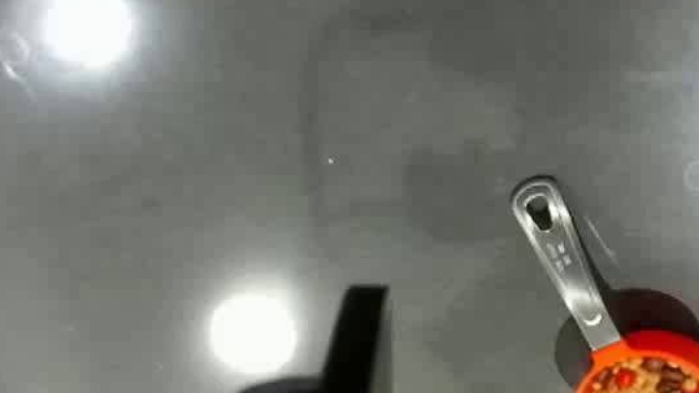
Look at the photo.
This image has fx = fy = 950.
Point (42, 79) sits 15.9in from the camera.
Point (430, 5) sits 13.7in from the camera.
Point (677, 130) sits 13.4in from the camera.
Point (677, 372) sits 14.6in from the camera.
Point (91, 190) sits 16.6in from the camera.
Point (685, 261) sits 14.2in from the camera.
